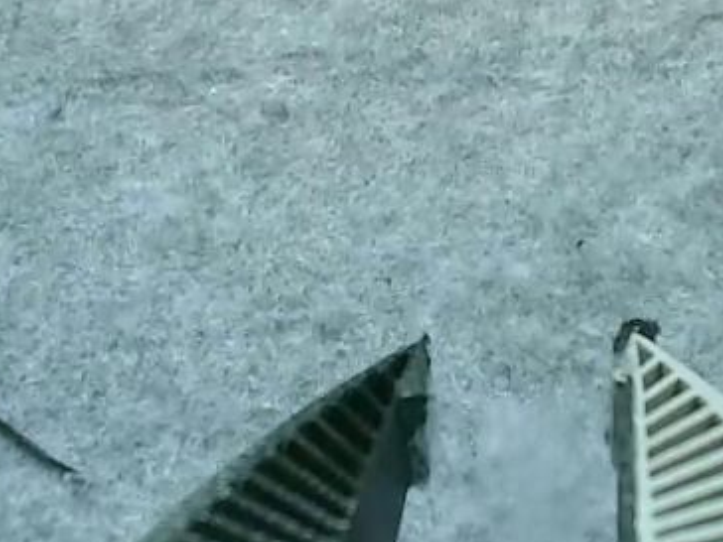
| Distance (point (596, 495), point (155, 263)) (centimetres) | 11.5 |
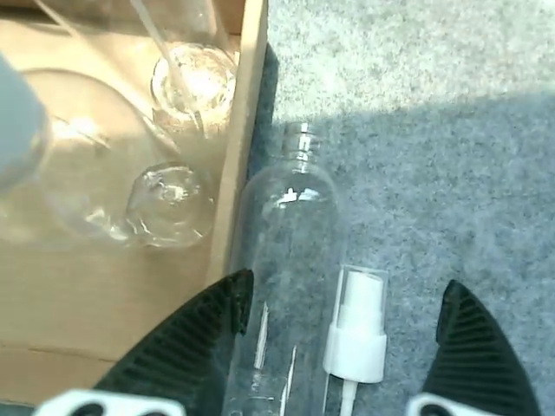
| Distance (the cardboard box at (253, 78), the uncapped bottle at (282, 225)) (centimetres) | 6.1 |
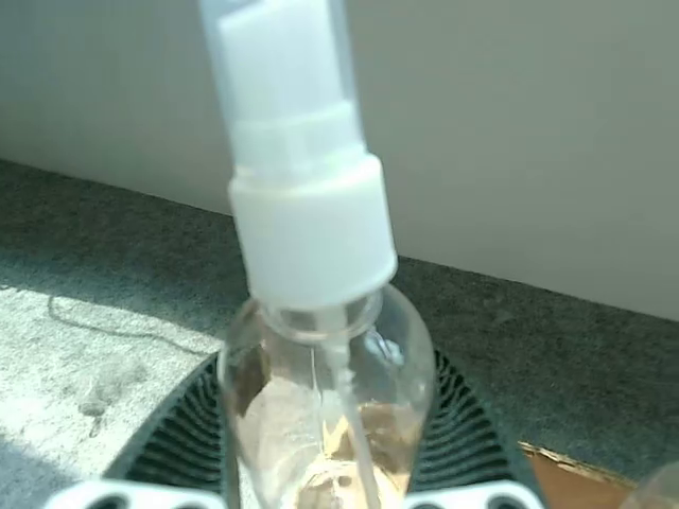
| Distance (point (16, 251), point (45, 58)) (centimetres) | 14.9 |
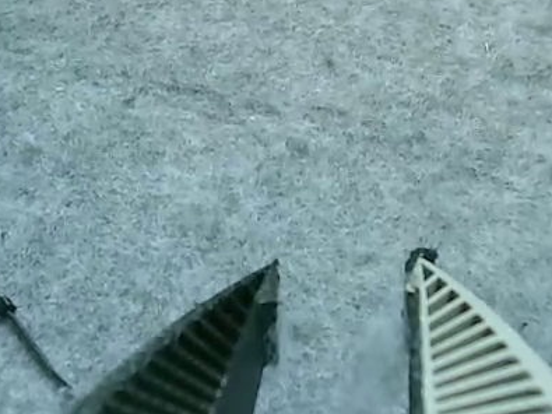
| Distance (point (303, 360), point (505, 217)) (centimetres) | 6.9 |
